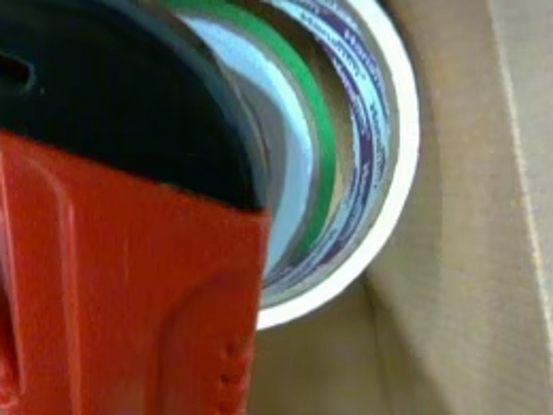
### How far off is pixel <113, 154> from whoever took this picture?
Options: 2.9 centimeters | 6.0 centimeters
6.0 centimeters

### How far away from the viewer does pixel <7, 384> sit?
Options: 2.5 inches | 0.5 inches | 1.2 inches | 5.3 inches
2.5 inches

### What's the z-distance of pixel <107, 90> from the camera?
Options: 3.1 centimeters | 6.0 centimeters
6.0 centimeters

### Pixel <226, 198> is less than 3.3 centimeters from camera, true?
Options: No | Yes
No

